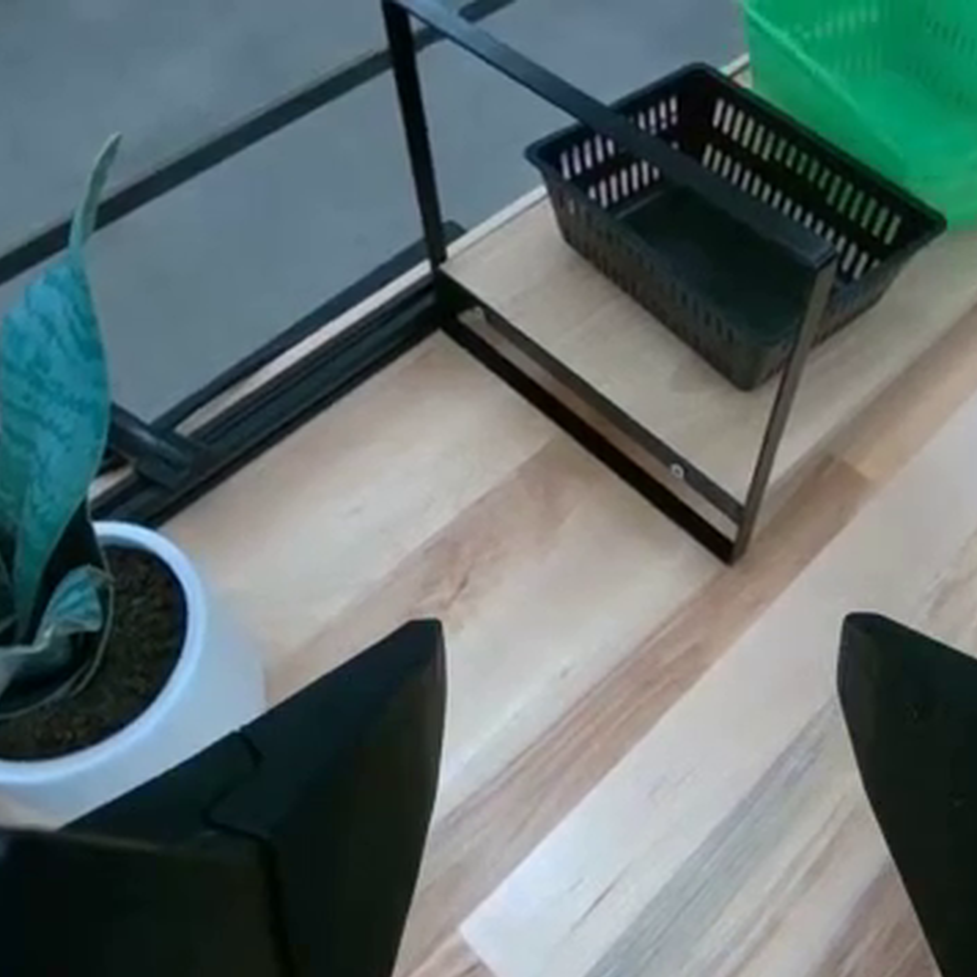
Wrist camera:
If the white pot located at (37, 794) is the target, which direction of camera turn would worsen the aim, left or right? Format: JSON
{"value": "right"}
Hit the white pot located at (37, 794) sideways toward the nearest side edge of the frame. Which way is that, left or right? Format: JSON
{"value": "left"}
